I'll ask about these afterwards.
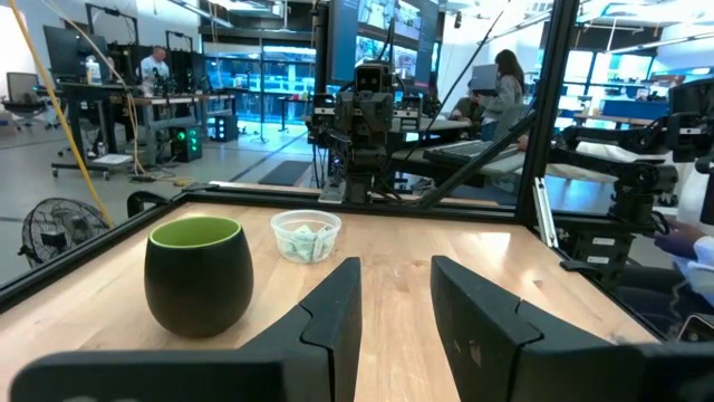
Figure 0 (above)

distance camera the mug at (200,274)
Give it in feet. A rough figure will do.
1
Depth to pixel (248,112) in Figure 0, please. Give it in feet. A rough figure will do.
19
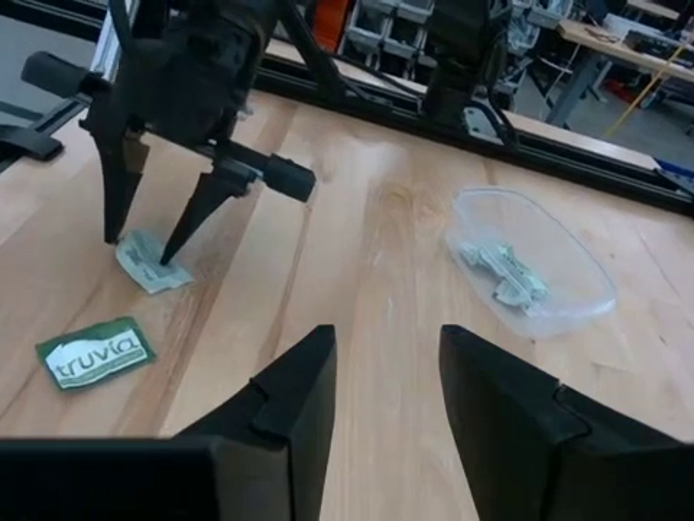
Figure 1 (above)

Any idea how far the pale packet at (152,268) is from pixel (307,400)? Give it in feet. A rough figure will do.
1
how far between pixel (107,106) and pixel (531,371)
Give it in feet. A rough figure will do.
1
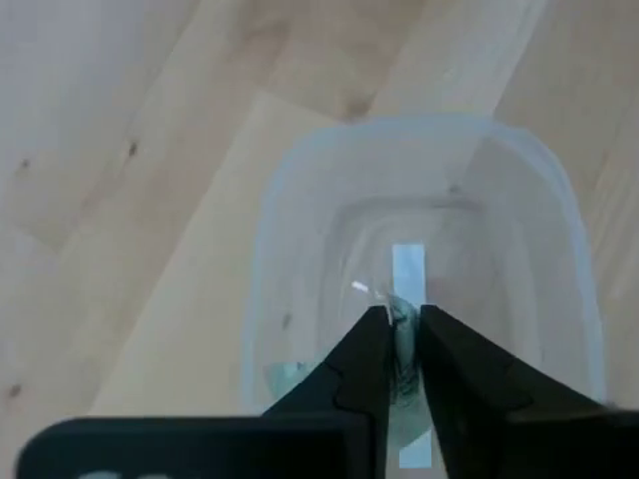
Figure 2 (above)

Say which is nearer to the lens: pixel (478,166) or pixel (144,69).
pixel (478,166)
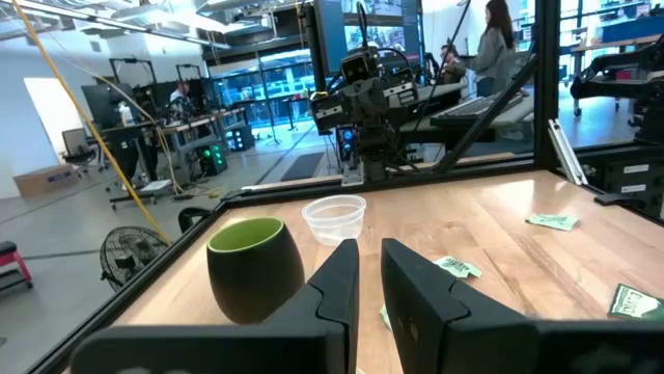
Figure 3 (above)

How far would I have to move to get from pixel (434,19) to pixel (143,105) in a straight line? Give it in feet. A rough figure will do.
14
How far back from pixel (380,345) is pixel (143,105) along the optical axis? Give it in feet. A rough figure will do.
14
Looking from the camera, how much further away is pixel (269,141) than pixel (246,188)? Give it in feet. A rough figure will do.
18
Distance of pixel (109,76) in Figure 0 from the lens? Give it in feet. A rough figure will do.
13
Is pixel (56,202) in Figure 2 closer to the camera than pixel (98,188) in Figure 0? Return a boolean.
true
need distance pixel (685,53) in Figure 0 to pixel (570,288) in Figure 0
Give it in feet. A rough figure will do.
19
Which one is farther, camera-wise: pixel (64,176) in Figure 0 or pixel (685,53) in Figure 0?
pixel (685,53) in Figure 0
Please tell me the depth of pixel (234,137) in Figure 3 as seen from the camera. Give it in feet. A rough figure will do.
20
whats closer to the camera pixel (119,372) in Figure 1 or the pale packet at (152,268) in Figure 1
pixel (119,372) in Figure 1
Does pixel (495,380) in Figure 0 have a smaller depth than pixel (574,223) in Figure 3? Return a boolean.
true
